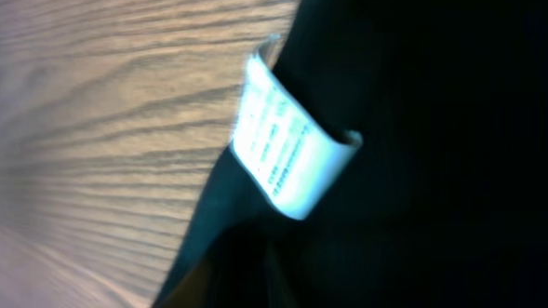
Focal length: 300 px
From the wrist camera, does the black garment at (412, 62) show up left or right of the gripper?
right
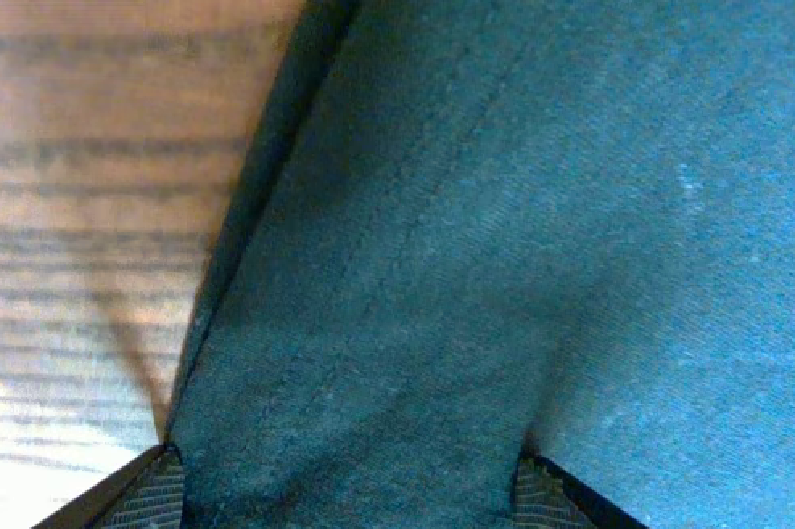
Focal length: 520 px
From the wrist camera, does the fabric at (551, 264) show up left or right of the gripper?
right
